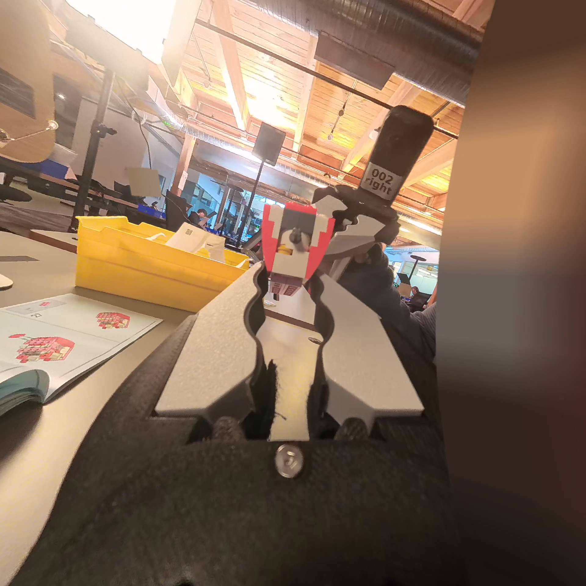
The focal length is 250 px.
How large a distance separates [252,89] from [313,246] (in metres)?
5.653

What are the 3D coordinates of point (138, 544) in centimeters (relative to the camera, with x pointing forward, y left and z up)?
(4.0, 2.5, -4.1)

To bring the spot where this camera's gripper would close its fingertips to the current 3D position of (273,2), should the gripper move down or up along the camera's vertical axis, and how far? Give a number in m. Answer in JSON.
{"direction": "up", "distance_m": 2.181}

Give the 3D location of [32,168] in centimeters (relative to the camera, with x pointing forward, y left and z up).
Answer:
(159.4, 168.7, 80.6)

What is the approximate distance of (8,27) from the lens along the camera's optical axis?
0.982 ft

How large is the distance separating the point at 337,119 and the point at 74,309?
16.397 ft

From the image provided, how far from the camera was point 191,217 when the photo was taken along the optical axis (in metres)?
4.882

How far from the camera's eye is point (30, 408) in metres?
0.156

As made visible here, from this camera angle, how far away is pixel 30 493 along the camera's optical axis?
4.57 inches

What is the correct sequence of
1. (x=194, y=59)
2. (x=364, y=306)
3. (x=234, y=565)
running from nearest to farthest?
(x=234, y=565) → (x=364, y=306) → (x=194, y=59)

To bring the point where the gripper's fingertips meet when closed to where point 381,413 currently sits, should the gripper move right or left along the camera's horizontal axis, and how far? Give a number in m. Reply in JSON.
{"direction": "right", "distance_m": 0.022}

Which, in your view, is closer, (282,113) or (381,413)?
(381,413)

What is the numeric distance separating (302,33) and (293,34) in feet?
0.411

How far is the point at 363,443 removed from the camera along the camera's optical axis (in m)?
0.053

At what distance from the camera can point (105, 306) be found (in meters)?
0.330

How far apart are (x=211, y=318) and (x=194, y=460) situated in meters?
0.051

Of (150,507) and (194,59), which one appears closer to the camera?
(150,507)

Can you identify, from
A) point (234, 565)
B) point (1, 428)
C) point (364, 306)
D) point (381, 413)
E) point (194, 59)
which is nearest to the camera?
point (234, 565)

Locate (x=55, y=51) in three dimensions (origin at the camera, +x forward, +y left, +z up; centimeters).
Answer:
(426.8, 413.1, 418.9)

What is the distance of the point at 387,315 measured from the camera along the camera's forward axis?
0.345m

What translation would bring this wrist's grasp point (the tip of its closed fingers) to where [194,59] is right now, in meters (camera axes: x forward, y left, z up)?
(4.020, 1.676, 3.944)

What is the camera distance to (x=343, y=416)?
0.071 metres

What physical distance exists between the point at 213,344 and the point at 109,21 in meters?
0.959

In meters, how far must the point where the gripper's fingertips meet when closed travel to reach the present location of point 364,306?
0.063

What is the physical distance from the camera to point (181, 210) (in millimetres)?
2272

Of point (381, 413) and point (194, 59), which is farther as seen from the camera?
point (194, 59)

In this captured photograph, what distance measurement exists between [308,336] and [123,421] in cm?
49.3
